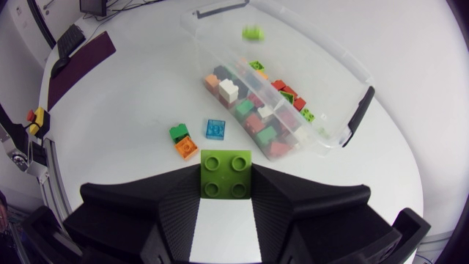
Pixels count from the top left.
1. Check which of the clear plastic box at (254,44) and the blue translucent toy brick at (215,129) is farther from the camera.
the clear plastic box
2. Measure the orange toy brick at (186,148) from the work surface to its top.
2.3 cm
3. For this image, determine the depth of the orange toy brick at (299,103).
31.7 cm
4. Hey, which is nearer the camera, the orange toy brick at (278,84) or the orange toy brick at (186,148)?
the orange toy brick at (186,148)
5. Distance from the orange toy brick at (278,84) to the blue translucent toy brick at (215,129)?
16.4 cm
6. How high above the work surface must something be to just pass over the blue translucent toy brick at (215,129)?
2.2 cm
